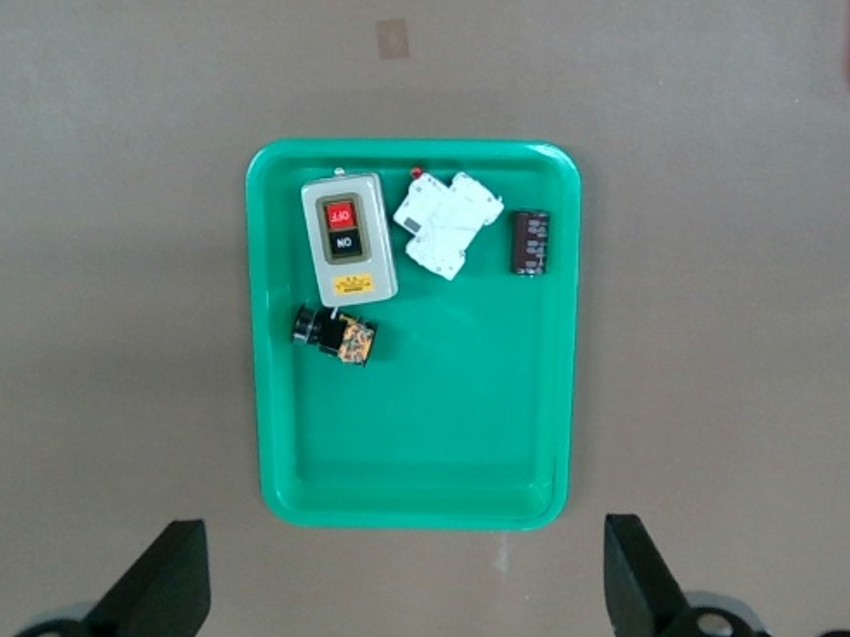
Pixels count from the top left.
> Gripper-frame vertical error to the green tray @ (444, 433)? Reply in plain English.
The gripper's vertical error to the green tray @ (444, 433), expressed in its own frame, is 11.5 centimeters down.
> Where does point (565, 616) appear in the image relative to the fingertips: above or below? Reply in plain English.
In the image, point (565, 616) is below the fingertips.
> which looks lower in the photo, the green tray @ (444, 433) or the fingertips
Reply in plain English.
The fingertips are lower in the photo.
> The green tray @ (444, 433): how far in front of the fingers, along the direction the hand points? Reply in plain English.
Only counting the approach direction, the green tray @ (444, 433) is forward of the fingertip plane by 42.2 centimeters.
